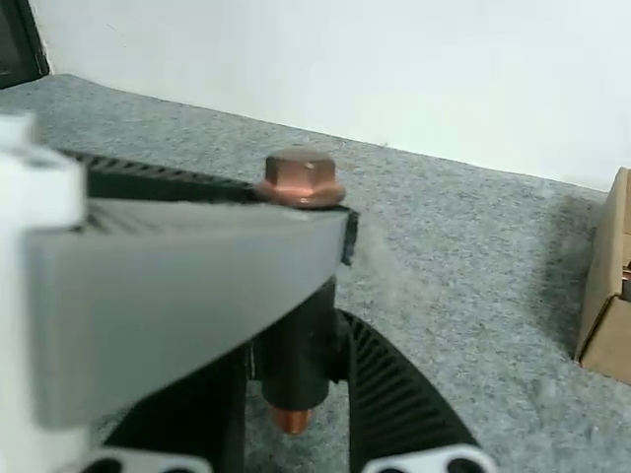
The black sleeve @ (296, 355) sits 4.4 inches from the camera.
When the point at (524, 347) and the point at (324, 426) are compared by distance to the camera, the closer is the point at (324, 426).
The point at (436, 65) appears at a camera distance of 15.6 inches.
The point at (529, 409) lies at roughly 8.2 inches from the camera.
